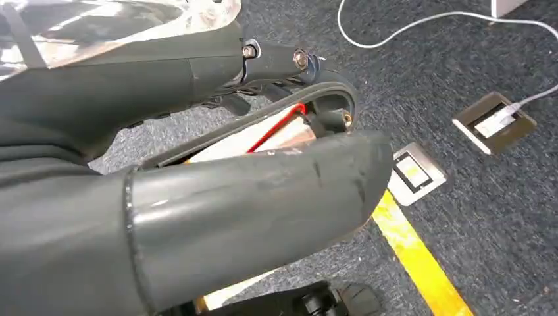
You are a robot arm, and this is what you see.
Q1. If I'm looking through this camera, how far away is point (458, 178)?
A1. 0.597 metres from the camera.

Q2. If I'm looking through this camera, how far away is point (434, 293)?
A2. 0.538 metres from the camera.

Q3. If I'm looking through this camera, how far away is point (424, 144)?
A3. 0.651 metres from the camera.

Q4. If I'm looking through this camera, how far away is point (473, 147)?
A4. 0.610 metres from the camera.

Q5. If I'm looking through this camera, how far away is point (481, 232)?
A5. 0.547 metres from the camera.

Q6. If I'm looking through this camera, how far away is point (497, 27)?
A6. 0.695 metres from the camera.

